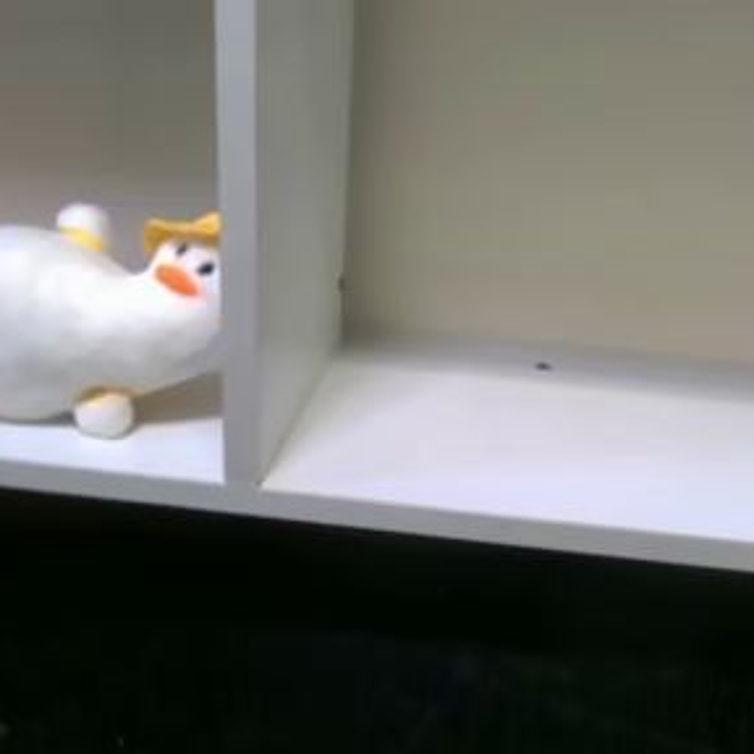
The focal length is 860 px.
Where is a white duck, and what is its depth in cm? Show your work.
Pixel: (74, 331)
Edge pixels: (9, 418), (24, 228)
Size in pixels = √((24 − 9)² + (418 − 228)²) = 191 px
Actual size ≈ 7.2 cm
Depth = focal length × actual size ÷ size in pixels = 860 × 7.2 ÷ 191 = 32.4 cm
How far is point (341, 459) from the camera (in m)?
0.338
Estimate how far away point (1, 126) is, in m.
0.433
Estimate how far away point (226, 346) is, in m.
0.282
